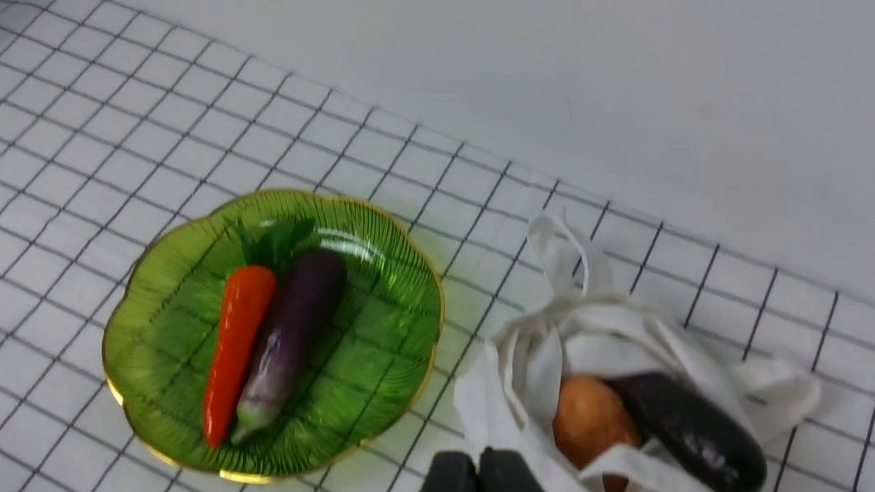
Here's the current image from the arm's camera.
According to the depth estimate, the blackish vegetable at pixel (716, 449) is 17 inches from the camera.
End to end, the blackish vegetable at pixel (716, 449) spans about 4 inches.
